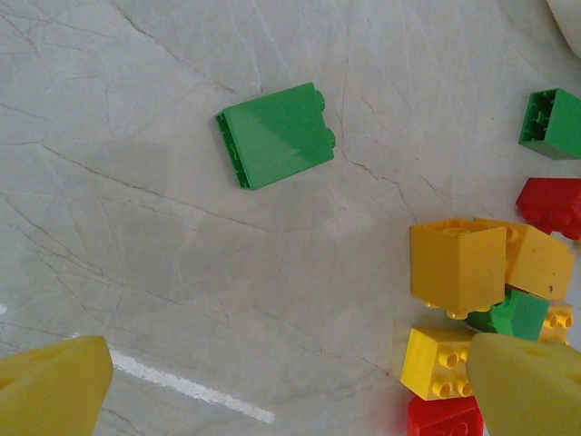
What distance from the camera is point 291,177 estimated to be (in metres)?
0.156

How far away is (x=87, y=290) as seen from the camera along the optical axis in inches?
5.10

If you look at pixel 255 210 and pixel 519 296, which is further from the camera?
pixel 519 296

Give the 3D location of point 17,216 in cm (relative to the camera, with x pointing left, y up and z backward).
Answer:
(9.0, 0.1, -11.8)

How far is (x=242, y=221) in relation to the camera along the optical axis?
150mm

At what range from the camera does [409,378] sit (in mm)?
191

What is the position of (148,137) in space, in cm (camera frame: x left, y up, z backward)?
(5.1, 3.0, -13.1)

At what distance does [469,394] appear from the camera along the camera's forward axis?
0.188 meters

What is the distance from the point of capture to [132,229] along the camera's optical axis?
0.436 feet

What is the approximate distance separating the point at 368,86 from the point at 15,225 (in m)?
0.152

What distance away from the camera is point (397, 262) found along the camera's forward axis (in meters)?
0.186

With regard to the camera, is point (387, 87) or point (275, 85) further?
point (387, 87)

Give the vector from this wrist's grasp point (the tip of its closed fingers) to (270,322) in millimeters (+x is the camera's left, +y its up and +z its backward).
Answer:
(7, -12, -68)

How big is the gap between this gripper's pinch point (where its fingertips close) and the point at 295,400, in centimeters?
9.4

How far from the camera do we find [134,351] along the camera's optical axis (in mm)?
139

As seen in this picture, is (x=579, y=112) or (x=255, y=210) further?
(x=579, y=112)

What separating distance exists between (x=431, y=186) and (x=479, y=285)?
0.055 m

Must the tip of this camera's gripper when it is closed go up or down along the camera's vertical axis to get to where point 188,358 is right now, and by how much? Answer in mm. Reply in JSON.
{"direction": "down", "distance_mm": 23}

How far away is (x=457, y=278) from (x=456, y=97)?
0.096 m

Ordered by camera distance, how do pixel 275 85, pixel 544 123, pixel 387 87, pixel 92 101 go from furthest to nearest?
pixel 544 123 → pixel 387 87 → pixel 275 85 → pixel 92 101

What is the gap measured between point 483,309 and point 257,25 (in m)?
0.165

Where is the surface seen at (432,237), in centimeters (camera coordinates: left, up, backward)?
(-7.1, -0.9, -17.2)

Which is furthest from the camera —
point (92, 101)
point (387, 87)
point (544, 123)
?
point (544, 123)

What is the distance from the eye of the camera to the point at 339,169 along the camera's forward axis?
0.165m

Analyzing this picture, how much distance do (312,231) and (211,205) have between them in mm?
48

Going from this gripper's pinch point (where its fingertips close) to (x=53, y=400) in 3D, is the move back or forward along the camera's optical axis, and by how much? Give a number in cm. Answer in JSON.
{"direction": "back", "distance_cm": 2.1}

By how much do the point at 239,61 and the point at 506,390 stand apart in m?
0.136
